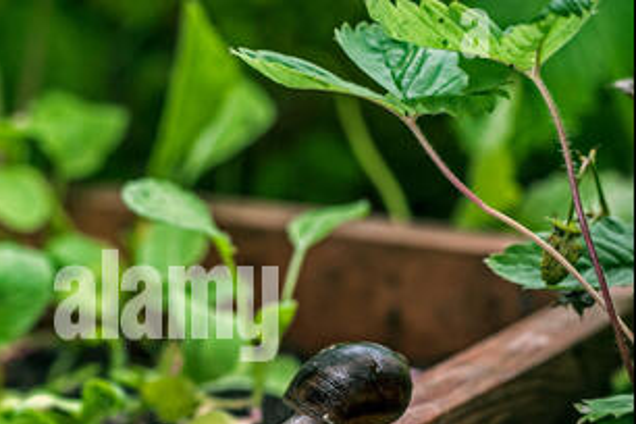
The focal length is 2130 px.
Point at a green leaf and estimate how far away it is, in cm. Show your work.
Location: (306, 75)
Edges: (233, 53), (402, 109)
Span in pixels = √((402 − 233)² + (109 − 53)²) = 178 px
True span ≈ 3.8 cm
Distance from the camera = focal length × true span / span in pixels = 2130 × 3.8 / 178 = 45.5 cm
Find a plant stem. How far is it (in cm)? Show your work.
Location: (373, 159)
Edges: (337, 96), (406, 221)
Span in pixels = √((406 − 337)² + (221 − 96)²) = 143 px
True span ≈ 5.3 cm
Distance from the camera = focal length × true span / span in pixels = 2130 × 5.3 / 143 = 78.9 cm
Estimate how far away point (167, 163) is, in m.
0.673
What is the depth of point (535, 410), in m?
0.549
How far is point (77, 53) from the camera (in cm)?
85.2
